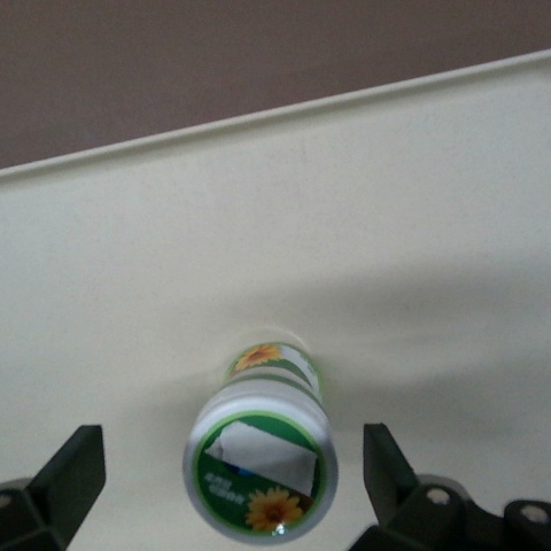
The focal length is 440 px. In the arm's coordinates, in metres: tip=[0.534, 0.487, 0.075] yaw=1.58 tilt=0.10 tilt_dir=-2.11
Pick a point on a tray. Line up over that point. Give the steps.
Tray: at (423, 229)
Spot straight below the gripper: (235, 428)
Error right in the image: about 0.084 m
Error up in the image: about 0.070 m
Image right, in the arm's axes = (cos(yaw), sin(yaw)) = (cos(1.58), sin(1.58)) = (-0.009, 1.000)
Image up, in the arm's axes = (-sin(yaw), cos(yaw)) = (-1.000, -0.009)
Move = error right * image right + error up * image up = 0.084 * (-0.009, 1.000) + 0.070 * (-1.000, -0.009) = (-0.071, 0.083) m
Goal = tip + move = (0.534, 0.487) + (-0.071, 0.083) = (0.463, 0.570) m
Length of the move = sqrt((-0.071)^2 + 0.083^2) = 0.109 m
Lined up to begin with (within 0.02 m)? 0.109 >= 0.02, so no
